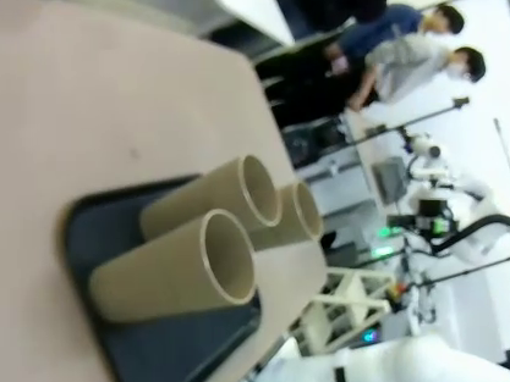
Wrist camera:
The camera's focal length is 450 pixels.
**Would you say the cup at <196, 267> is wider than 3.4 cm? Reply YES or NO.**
YES

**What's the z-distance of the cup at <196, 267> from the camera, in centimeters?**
36.7 cm

